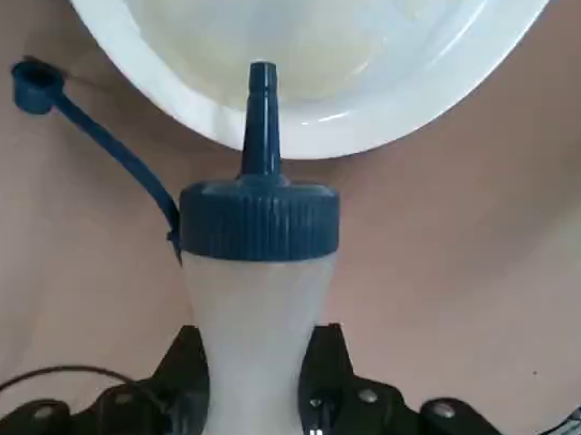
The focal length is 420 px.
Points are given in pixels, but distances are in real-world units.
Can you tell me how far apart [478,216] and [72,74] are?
9.73 inches

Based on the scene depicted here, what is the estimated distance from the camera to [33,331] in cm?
23.1

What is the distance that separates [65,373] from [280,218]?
237 mm

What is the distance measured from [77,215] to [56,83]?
0.211ft

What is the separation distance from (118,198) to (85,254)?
0.040 meters

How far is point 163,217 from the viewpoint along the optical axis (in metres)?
0.206

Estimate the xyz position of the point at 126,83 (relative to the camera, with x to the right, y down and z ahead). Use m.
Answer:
(-0.064, -0.052, 0.160)

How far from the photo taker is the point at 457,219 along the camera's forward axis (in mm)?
272

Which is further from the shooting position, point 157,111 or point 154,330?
point 154,330

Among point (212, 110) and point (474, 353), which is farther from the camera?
point (474, 353)

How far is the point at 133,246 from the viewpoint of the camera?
21.2 centimetres

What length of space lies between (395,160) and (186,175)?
0.362 ft

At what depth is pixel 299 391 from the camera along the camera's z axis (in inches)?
4.45

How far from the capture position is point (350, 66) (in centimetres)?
17.5

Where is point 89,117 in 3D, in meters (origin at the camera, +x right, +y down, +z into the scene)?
(-0.080, -0.040, 0.163)

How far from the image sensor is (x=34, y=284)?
0.690 ft

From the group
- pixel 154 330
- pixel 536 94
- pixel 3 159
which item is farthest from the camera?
pixel 154 330

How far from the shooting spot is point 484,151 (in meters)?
0.239

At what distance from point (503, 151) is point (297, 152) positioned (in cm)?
14.0

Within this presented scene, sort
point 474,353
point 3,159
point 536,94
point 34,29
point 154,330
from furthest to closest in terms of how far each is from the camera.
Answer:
point 474,353
point 154,330
point 536,94
point 3,159
point 34,29

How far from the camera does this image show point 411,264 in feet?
0.950

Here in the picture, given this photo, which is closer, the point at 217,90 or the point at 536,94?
the point at 217,90

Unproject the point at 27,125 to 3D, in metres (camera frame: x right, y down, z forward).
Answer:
(-0.103, -0.036, 0.160)
